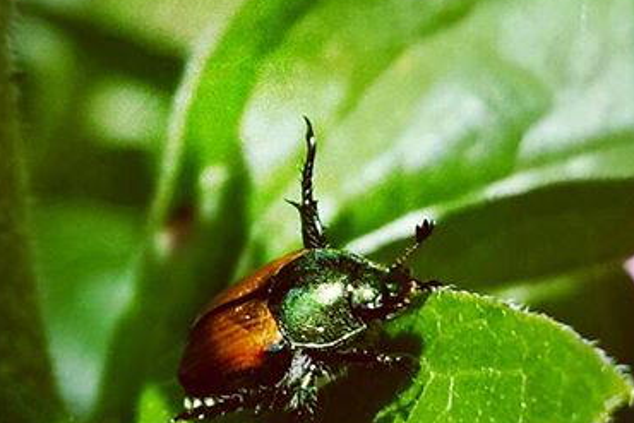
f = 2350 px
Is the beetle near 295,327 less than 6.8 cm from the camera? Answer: no
